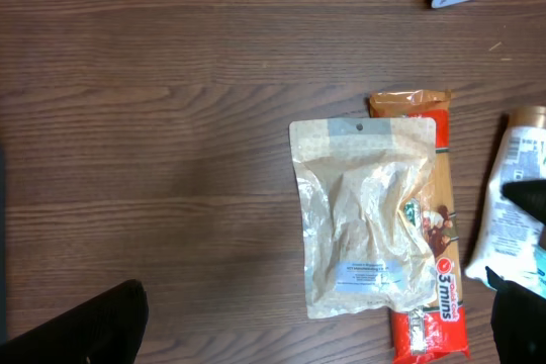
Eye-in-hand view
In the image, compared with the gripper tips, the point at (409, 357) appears lower.
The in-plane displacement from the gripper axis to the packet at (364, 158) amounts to 5.3cm to the right and 6.0cm down.
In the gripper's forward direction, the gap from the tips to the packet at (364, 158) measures 26.0cm.
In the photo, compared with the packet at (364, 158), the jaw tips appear lower.
